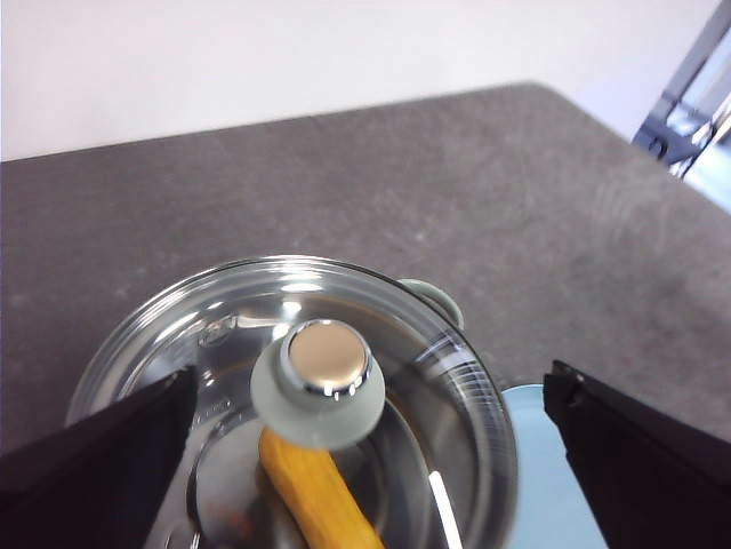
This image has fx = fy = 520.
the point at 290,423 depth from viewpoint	25.6 centimetres.
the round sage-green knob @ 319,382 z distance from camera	24.7 centimetres.
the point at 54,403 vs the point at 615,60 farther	The point at 615,60.
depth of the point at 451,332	35.9 centimetres.
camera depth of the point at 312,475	31.7 centimetres.
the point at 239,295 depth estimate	35.2 centimetres.
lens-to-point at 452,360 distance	34.8 centimetres.
